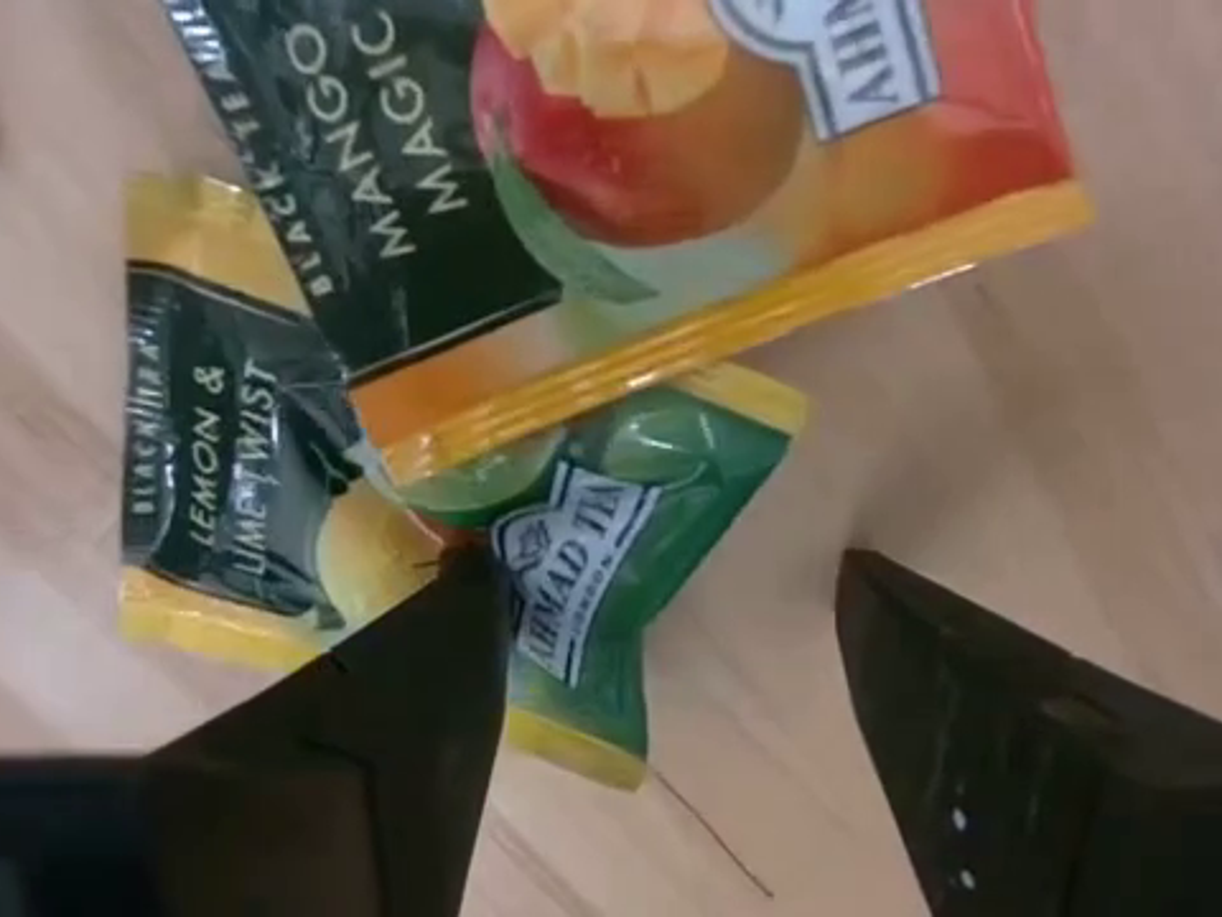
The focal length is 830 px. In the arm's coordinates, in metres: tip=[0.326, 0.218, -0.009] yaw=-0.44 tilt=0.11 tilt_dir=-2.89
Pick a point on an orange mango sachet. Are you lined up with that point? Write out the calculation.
Orange mango sachet: pixel (686, 177)
Where the gripper would land: (684, 590)
Gap right in the image ≈ -0.002 m
Gap up in the image ≈ 0.053 m
Image right, in the arm's axes = (cos(yaw), sin(yaw)) = (cos(-0.44), sin(-0.44)) = (0.905, -0.426)
Image up, in the arm's axes = (-sin(yaw), cos(yaw)) = (0.426, 0.905)
Move = gap right × image right + gap up × image up = -0.002 × (0.905, -0.426) + 0.053 × (0.426, 0.905) = (0.021, 0.049) m
New position = tip + move = (0.326, 0.218) + (0.021, 0.049) = (0.347, 0.267) m
Length of the move = √(0.021² + 0.049²) = 0.053 m
Lined up (within 0.02 m)? 0.053 ≥ 0.02, so no
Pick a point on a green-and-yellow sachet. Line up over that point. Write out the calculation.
Green-and-yellow sachet: pixel (609, 566)
Where the gripper would land: (684, 590)
Gap right in the image ≈ -0.010 m
Gap up in the image ≈ 0.011 m
Image right, in the arm's axes = (cos(yaw), sin(yaw)) = (cos(-0.44), sin(-0.44)) = (0.905, -0.426)
Image up, in the arm's axes = (-sin(yaw), cos(yaw)) = (0.426, 0.905)
Move = gap right × image right + gap up × image up = -0.010 × (0.905, -0.426) + 0.011 × (0.426, 0.905) = (-0.004, 0.014) m
New position = tip + move = (0.326, 0.218) + (-0.004, 0.014) = (0.322, 0.232) m
Length of the move = √((-0.004)² + 0.014²) = 0.015 m
Lined up to begin with (within 0.02 m)? 0.015 < 0.02, so yes
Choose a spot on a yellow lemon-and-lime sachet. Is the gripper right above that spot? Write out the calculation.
Yellow lemon-and-lime sachet: pixel (215, 485)
Where the gripper would land: (684, 590)
Gap right in the image ≈ -0.056 m
Gap up in the image ≈ 0.019 m
Image right, in the arm's axes = (cos(yaw), sin(yaw)) = (cos(-0.44), sin(-0.44)) = (0.905, -0.426)
Image up, in the arm's axes = (-sin(yaw), cos(yaw)) = (0.426, 0.905)
Move = gap right × image right + gap up × image up = -0.056 × (0.905, -0.426) + 0.019 × (0.426, 0.905) = (-0.043, 0.041) m
New position = tip + move = (0.326, 0.218) + (-0.043, 0.041) = (0.283, 0.259) m
Length of the move = √((-0.043)² + 0.041²) = 0.059 m
Lined up (within 0.02 m)? 0.059 ≥ 0.02, so no
